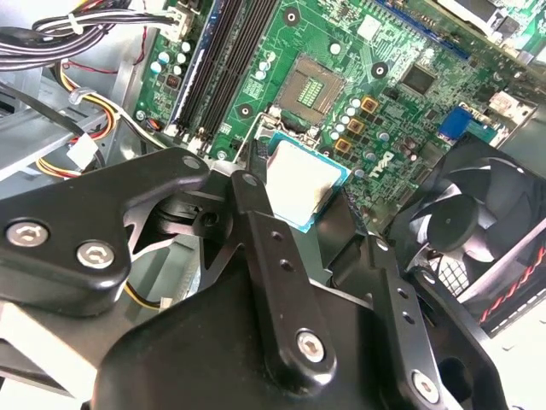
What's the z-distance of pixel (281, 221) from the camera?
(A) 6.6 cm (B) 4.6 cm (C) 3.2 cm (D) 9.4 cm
D

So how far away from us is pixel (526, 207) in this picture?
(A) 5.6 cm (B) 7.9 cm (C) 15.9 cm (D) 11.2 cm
C

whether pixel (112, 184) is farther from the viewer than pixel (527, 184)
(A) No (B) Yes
A

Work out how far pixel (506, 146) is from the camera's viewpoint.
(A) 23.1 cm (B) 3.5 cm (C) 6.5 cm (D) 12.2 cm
A

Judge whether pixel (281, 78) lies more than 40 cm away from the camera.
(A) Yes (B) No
B

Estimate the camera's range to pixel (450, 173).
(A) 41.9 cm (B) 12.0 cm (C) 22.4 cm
C

